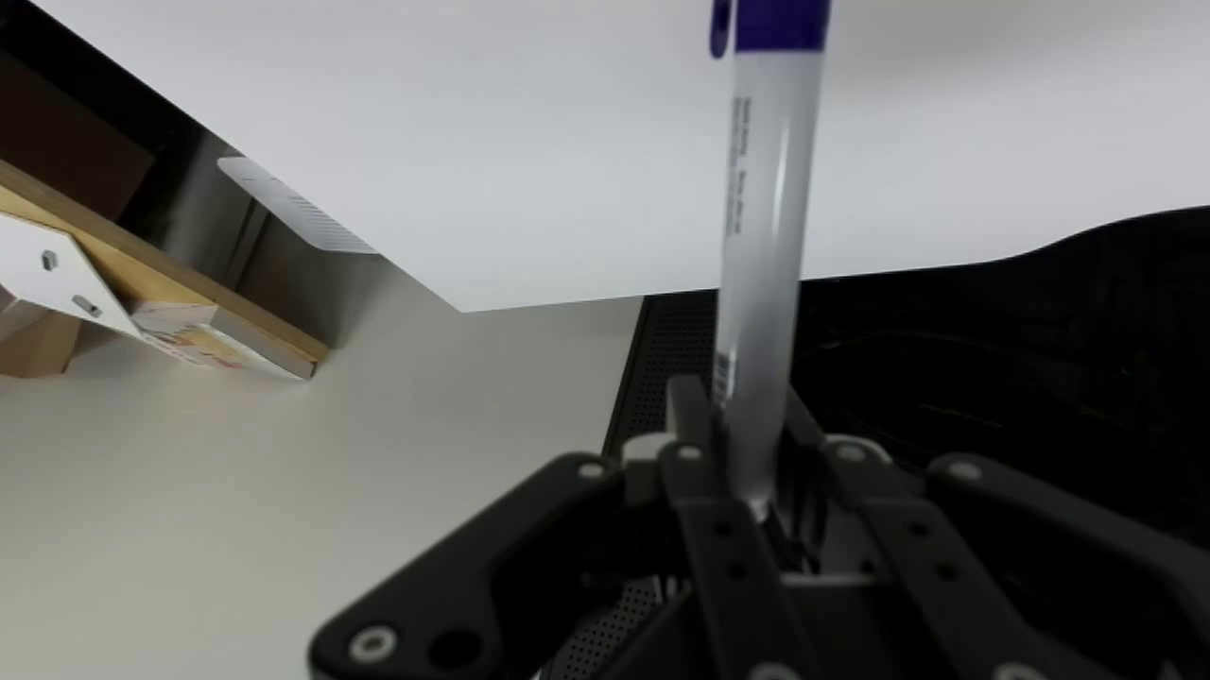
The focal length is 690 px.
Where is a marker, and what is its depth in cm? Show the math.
Position in the image: (770, 284)
Endpoints: (723, 252), (800, 260)
Size in the image = √((800 - 723)² + (260 - 252)²) = 77 px
Real size ≈ 1.4 cm
Distance from the camera = focal length × real size / size in the image = 690 × 1.4 / 77 = 12.5 cm
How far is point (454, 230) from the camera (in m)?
0.543
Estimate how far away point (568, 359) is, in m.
0.997
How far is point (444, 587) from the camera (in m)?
0.092
